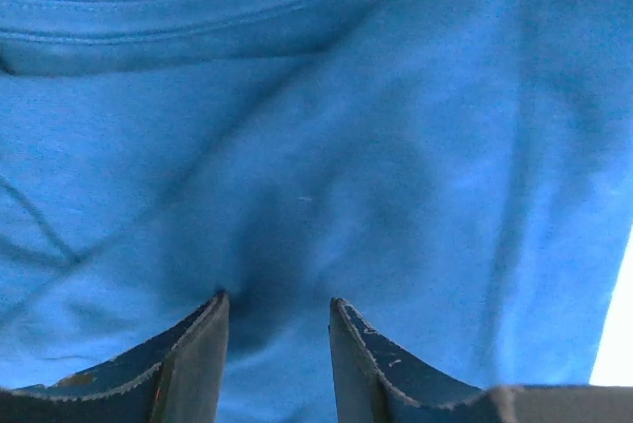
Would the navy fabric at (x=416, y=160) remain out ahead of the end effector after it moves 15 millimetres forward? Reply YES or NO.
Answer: YES.
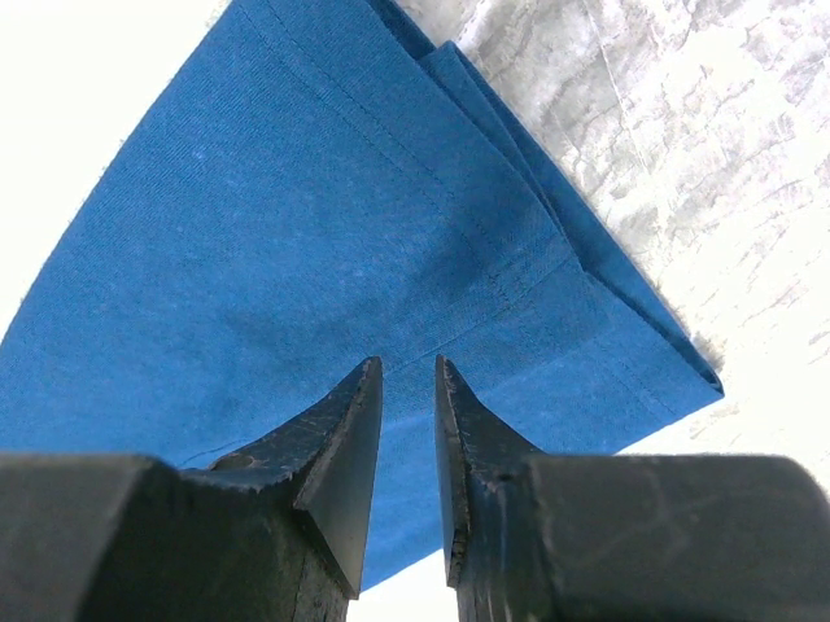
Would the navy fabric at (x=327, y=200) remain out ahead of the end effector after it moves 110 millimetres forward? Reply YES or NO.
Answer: NO.
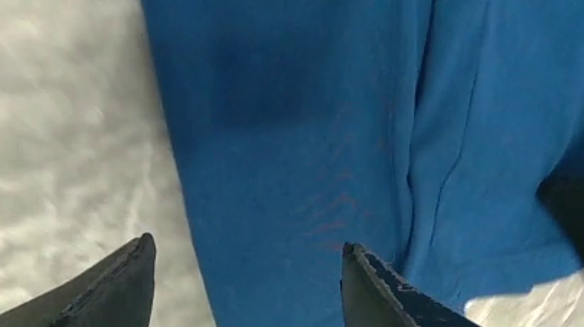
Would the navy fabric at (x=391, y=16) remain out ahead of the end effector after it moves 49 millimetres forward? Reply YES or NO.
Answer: YES.
